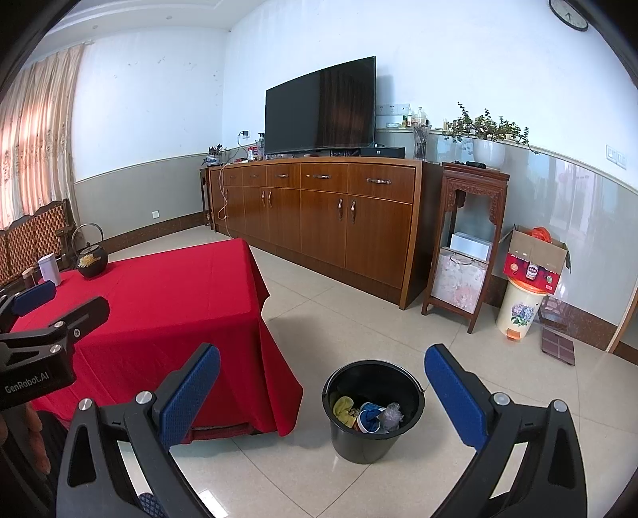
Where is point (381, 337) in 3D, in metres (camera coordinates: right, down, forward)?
(0.269, 0.285, 1.066)

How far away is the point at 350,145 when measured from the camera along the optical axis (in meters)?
1.448

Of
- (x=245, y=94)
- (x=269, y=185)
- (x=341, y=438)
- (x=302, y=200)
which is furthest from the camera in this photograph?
(x=245, y=94)

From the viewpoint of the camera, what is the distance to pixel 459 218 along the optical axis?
1256 millimetres

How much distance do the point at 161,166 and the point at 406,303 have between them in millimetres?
3001

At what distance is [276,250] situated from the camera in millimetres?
1905

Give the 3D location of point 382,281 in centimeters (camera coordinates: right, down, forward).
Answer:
(33.0, 3.3, 131.0)

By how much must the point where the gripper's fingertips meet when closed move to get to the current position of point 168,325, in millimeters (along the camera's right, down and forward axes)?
(-297, 62, 272)

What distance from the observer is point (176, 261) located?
693 millimetres

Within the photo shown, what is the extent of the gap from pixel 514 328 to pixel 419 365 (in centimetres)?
60.4

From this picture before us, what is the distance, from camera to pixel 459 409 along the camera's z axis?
7.4 centimetres

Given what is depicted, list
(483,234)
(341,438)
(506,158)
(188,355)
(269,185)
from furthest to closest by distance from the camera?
1. (269,185)
2. (483,234)
3. (506,158)
4. (341,438)
5. (188,355)

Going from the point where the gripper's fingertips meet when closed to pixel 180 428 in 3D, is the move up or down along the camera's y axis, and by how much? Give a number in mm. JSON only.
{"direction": "down", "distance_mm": 21}

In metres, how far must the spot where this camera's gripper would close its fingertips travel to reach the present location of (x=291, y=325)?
1.046

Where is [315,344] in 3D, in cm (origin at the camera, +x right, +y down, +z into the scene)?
(-2.6, 29.9, 102.7)

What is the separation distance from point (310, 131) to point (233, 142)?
1.498 metres

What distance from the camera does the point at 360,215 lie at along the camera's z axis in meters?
1.267

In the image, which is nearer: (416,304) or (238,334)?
(238,334)

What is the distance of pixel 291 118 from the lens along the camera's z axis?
1.705m

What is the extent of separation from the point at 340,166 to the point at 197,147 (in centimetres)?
239.2

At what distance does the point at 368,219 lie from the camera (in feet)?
4.086

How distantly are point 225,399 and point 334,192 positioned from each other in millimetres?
1170

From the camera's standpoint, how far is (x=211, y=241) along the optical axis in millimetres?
2369

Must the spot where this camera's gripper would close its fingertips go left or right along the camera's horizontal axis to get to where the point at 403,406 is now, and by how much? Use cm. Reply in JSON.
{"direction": "right", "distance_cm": 21.9}

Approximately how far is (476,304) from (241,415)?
1.082 metres

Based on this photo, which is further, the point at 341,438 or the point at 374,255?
the point at 374,255
